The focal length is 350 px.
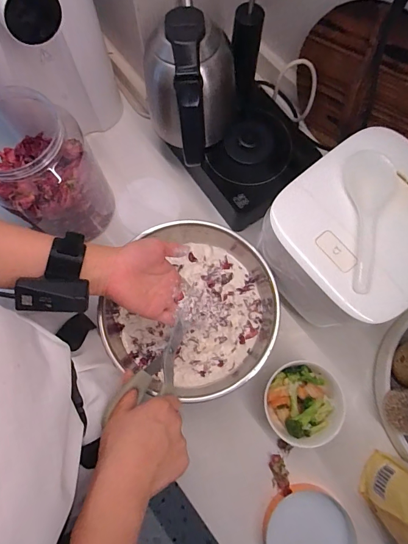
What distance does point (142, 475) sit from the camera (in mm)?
336

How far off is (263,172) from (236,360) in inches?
13.74

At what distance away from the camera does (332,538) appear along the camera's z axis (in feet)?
1.687

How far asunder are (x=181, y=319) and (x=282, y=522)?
1.125 ft

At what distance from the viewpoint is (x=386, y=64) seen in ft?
1.601

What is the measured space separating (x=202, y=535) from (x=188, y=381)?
104.8cm

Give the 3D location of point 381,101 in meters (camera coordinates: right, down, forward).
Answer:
(0.272, -0.262, 0.524)

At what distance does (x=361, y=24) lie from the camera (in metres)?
0.488

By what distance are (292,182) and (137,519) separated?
40.3 cm

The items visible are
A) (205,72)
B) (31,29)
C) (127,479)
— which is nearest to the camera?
(127,479)

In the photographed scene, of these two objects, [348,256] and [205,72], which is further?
[205,72]

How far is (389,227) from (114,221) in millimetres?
442

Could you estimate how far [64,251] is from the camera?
37.6cm

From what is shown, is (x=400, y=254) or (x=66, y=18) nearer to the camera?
(x=400, y=254)

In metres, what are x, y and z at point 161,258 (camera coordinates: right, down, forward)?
(-0.053, -0.018, 0.437)

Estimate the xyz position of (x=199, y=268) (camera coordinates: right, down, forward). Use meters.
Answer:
(-0.008, -0.007, 0.577)

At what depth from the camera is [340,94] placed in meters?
0.575

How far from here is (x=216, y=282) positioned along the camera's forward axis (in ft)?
1.882

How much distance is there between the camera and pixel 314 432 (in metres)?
0.520

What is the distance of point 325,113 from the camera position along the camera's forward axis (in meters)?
0.622

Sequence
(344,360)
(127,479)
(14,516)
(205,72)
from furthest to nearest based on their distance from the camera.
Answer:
1. (344,360)
2. (205,72)
3. (127,479)
4. (14,516)

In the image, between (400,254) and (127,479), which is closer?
(127,479)

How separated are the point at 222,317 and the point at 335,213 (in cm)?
23.8
